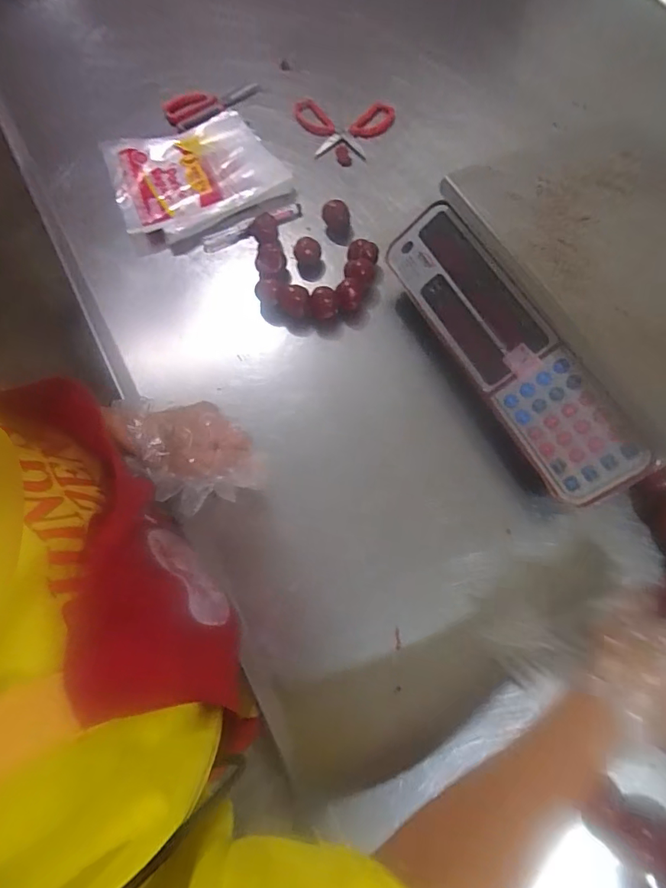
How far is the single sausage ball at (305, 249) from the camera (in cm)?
58.3
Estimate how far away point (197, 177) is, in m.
0.62
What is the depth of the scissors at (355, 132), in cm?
68.2
